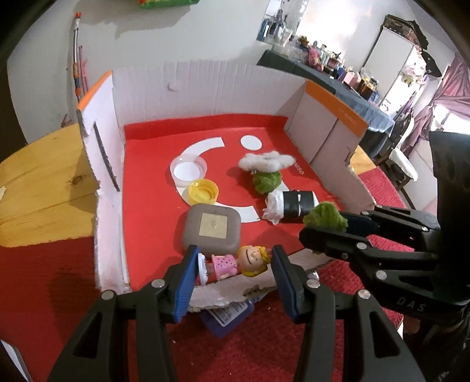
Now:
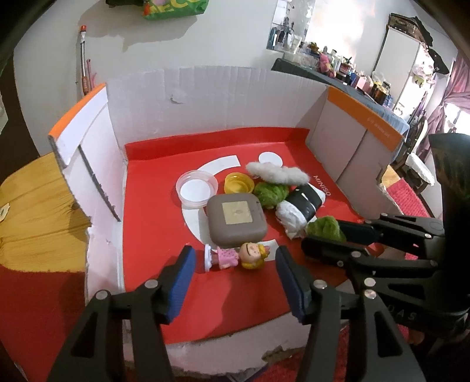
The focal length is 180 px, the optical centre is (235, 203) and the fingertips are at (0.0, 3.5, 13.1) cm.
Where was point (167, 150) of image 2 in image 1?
[161, 131]
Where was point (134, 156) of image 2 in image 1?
[131, 135]
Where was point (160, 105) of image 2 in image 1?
[158, 92]
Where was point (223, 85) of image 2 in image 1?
[213, 77]
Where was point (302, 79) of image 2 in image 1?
[282, 73]
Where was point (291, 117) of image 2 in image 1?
[271, 106]
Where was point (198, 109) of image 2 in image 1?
[190, 96]
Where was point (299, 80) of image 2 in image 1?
[280, 75]
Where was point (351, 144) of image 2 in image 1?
[323, 131]
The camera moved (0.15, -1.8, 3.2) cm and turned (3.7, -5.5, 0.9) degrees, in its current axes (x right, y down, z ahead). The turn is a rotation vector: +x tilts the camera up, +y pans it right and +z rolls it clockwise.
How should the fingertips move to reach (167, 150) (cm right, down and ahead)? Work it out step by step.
Same point in image 1: (161, 131)
Lens distortion: too large to triangulate
Depth by eye ≈ 20.0 cm
Right of the camera ≈ -8.2 cm
Down from the camera ≈ -6.5 cm
From the fingertips = (right, down, depth) − fingertips = (-8.2, -6.5, 20.0) − (0.0, 3.5, 13.1) = (-8.2, -10.0, 6.9) cm
Would closing now pinch that exact spot? no
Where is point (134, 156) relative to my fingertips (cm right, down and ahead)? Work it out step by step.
Same point in image 1: (131, 135)
Lens distortion: too large to triangulate
Depth by eye ≈ 18.8 cm
Right of the camera ≈ -12.3 cm
Down from the camera ≈ -5.8 cm
From the fingertips = (right, down, depth) − fingertips = (-12.3, -5.8, 18.8) − (0.0, 3.5, 13.1) = (-12.3, -9.3, 5.7) cm
Would closing now pinch that exact spot? no
